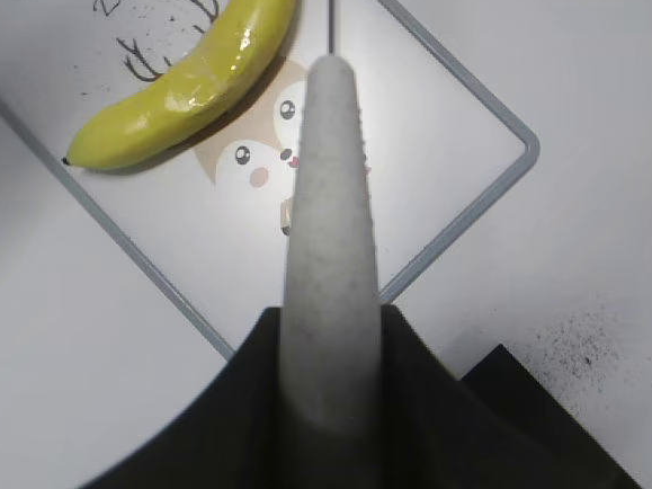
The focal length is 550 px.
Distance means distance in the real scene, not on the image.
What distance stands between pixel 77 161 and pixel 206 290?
0.108 m

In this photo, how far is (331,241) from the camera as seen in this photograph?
0.321 feet

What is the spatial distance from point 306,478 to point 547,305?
0.270 metres

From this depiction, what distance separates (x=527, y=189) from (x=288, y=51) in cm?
16.5

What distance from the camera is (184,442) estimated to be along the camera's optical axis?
72 millimetres

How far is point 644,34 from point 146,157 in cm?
29.6

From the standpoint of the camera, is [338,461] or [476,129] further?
[476,129]

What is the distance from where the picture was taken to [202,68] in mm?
313

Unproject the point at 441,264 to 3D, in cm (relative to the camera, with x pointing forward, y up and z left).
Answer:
(33.0, -1.2, -7.0)

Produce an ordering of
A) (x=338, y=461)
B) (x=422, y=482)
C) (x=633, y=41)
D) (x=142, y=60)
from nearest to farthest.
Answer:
(x=422, y=482), (x=338, y=461), (x=633, y=41), (x=142, y=60)

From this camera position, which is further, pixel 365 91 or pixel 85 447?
pixel 85 447

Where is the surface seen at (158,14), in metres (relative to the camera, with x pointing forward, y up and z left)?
(0.347, 0.144, 0.105)

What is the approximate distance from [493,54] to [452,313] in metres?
0.154

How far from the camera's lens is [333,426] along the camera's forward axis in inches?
3.36

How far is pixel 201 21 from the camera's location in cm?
34.2

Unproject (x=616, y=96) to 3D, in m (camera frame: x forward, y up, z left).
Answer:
(0.311, 0.084, -0.165)

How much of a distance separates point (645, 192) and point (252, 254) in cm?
23.0

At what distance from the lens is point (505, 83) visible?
0.320m

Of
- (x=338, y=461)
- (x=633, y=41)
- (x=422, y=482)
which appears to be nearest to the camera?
(x=422, y=482)

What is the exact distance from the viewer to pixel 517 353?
32.4 cm

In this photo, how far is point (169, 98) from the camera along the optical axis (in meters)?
0.315

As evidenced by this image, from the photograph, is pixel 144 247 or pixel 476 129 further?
pixel 144 247

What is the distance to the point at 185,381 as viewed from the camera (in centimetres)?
35.4
